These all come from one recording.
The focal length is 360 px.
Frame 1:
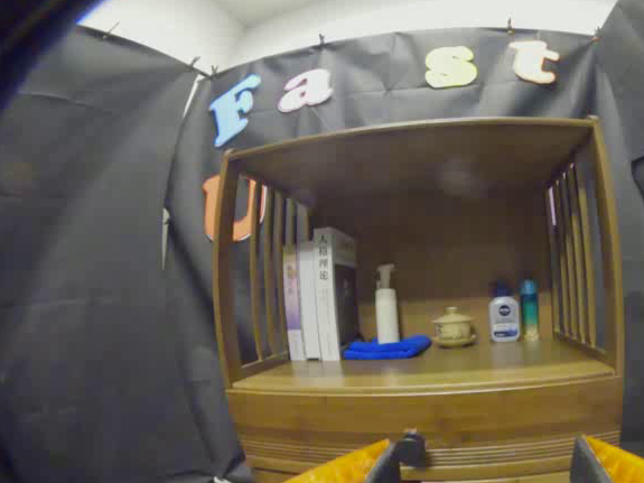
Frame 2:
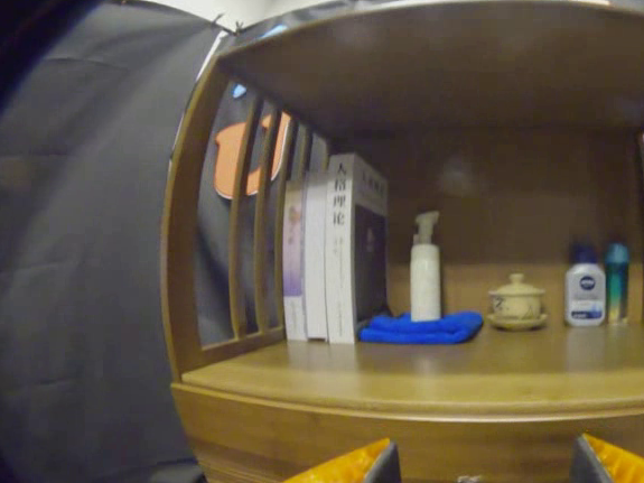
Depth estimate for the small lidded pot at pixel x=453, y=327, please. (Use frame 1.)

Approx. 0.621 m.

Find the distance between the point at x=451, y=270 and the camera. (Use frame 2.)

Approx. 0.526 m.

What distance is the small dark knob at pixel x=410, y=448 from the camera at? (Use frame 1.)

Approx. 0.345 m.

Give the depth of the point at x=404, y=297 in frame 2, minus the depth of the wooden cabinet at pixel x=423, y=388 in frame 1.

0.173 m.

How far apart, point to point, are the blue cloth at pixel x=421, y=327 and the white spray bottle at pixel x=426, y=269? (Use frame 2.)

Approx. 0.128 m.

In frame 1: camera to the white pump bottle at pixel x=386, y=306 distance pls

Approx. 0.711 m.

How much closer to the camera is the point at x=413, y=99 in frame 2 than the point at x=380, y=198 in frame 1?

0.334 m.

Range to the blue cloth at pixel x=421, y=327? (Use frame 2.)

Approx. 0.402 m.

